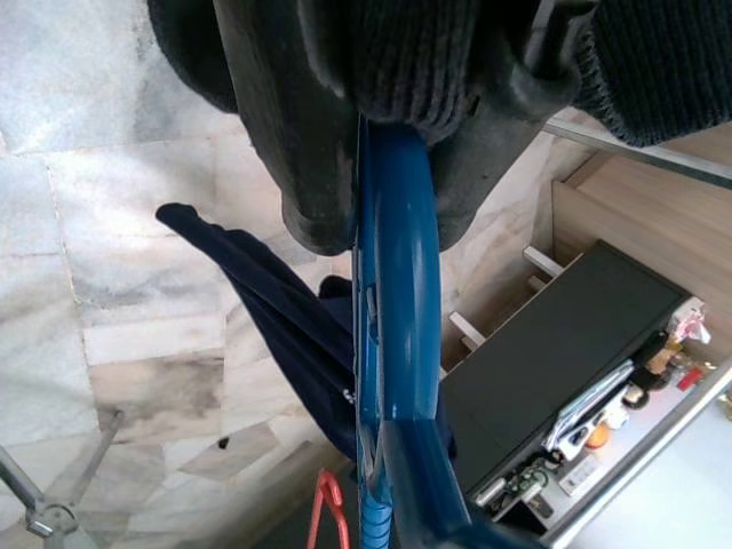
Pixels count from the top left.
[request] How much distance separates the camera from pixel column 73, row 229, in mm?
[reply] 824 mm or so.
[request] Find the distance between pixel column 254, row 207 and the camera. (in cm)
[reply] I'd estimate 100.5 cm.
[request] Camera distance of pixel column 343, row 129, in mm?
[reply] Roughly 66 mm from the viewpoint.
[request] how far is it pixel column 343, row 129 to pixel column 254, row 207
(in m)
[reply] Best guess: 0.981 m.
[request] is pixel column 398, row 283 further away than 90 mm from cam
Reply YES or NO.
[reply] NO
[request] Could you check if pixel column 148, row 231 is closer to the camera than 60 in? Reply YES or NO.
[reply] YES
